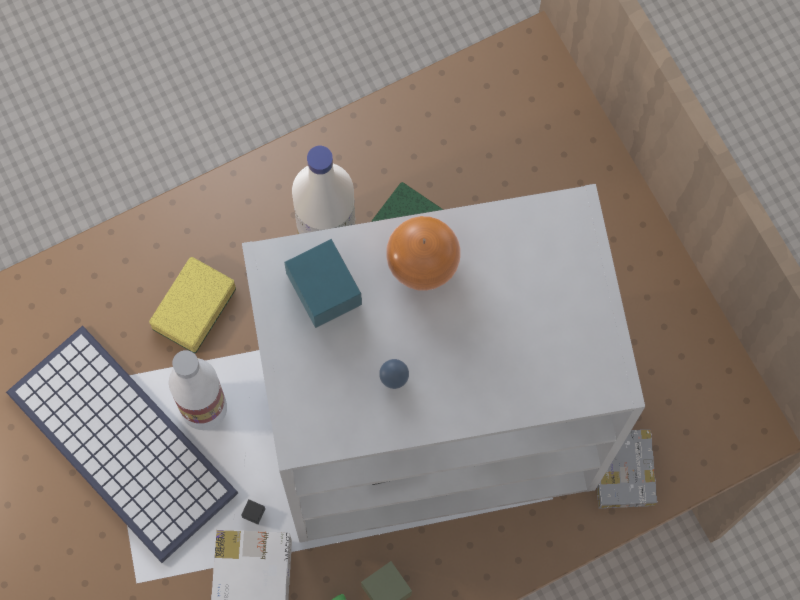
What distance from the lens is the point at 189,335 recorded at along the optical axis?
236.5cm

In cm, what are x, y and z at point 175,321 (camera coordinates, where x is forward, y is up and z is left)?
(237.0, -2.8, 28.9)

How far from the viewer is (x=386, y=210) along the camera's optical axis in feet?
7.92

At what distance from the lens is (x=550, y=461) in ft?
7.19

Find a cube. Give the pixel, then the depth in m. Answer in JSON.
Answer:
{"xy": [386, 584], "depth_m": 2.268}

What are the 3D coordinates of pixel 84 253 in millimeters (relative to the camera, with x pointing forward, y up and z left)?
(2432, 61, 417)

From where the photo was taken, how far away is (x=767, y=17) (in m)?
3.33

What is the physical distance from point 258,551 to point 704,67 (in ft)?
4.80

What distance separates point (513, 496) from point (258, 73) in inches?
48.40

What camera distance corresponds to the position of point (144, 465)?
92.05 inches

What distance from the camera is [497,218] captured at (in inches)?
76.88

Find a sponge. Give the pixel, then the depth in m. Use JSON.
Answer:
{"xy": [193, 305], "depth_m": 2.376}

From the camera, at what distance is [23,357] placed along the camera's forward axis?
2391 millimetres

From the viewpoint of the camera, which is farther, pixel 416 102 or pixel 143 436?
pixel 416 102

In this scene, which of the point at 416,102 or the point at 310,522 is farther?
the point at 416,102

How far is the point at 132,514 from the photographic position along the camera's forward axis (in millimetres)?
2317

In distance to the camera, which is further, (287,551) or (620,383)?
(287,551)

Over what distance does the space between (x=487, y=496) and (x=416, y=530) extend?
3.92 inches

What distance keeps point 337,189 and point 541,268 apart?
37.7 cm
